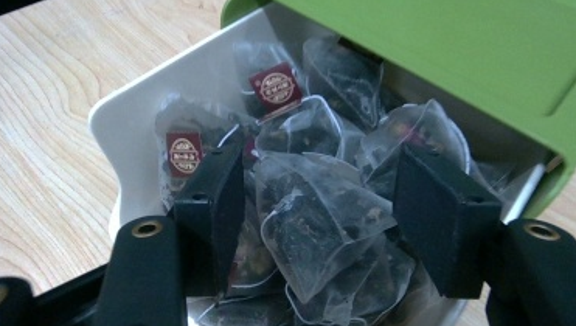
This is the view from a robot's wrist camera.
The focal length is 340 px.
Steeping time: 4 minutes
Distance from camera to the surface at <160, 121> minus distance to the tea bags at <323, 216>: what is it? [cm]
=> 4.1 centimetres
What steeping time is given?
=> 4 minutes.
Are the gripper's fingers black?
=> Yes, they're black.
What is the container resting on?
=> The container is resting on a light wood-grain surface.
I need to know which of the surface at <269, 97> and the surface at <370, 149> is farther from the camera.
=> the surface at <269, 97>
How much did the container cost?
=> I can't tell from the photo.
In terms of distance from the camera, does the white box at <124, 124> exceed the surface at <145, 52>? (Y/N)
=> N
